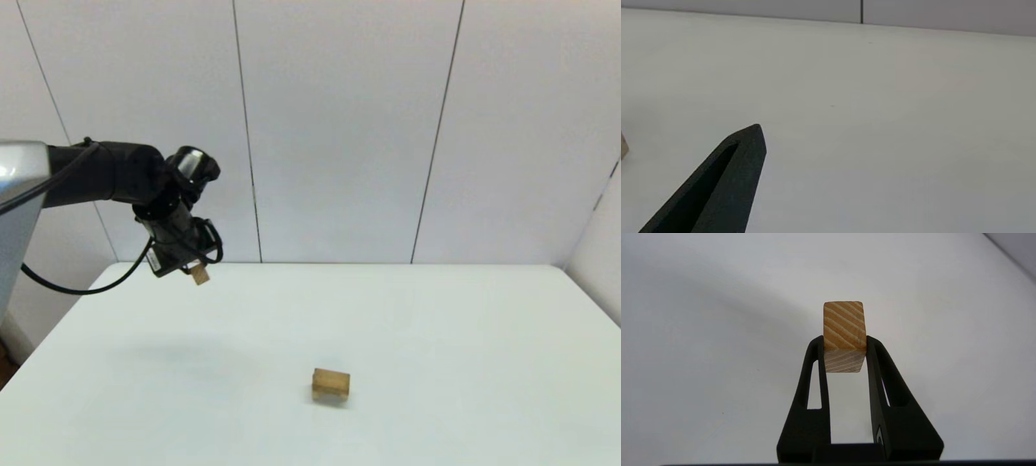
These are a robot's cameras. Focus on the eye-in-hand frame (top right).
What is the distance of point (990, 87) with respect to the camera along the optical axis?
571mm

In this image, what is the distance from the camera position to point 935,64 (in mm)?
627

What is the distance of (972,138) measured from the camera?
1.589 feet

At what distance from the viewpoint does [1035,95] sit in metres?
0.55

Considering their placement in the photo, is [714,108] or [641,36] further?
[641,36]

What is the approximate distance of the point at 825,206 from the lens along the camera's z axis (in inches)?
16.22

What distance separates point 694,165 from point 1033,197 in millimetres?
334

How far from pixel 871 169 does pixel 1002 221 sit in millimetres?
137

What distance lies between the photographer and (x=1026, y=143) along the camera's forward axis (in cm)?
47.3

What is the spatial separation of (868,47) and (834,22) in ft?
0.30

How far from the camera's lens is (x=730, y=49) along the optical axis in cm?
67.5

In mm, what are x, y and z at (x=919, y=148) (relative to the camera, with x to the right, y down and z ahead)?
(98, 34, 475)

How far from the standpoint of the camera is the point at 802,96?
0.57 metres

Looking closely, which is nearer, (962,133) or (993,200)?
(993,200)

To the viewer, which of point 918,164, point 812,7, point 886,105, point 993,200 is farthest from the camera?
point 812,7

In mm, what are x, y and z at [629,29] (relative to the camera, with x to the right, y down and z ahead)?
(-290, -128, 736)

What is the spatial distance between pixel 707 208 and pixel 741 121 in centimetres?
43.7

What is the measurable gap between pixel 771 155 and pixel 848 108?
11.6cm

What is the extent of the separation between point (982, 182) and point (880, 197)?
0.10 m

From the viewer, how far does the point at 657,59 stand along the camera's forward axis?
2.157 ft

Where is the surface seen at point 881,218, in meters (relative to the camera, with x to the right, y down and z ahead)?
(0.048, 0.092, 0.396)

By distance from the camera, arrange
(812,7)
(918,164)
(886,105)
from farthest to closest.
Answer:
(812,7), (886,105), (918,164)

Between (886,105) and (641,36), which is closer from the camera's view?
(886,105)
